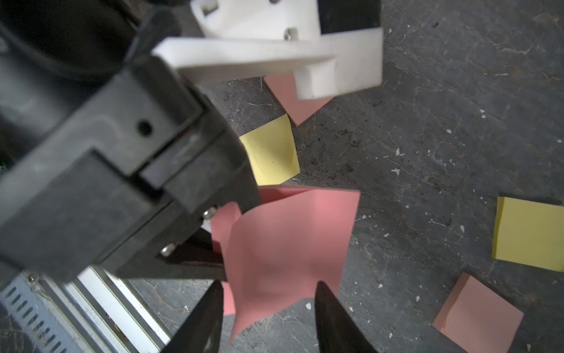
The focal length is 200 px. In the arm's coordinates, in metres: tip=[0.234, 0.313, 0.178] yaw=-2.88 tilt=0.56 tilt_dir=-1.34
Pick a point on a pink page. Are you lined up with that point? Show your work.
Pink page: at (300, 109)
Spot straight below the gripper: (270, 231)
Offset right in the picture ≈ 0.039 m
Offset up in the picture ≈ 0.151 m
Picture right, in the arm's axes = (cos(yaw), sin(yaw)) = (cos(-2.88), sin(-2.88)) = (-0.966, -0.259)
Picture up, in the arm's axes = (-sin(yaw), cos(yaw)) = (0.259, -0.966)
Move = offset right · picture right + offset up · picture up = 0.039 · (-0.966, -0.259) + 0.151 · (0.259, -0.966) = (0.001, -0.156) m
New position = tip + move = (0.234, 0.313) + (0.001, -0.156) = (0.235, 0.157) m
Length of the move = √(0.001² + (-0.156)²) = 0.156 m
Lined up (within 0.02 m)? 0.156 ≥ 0.02, so no
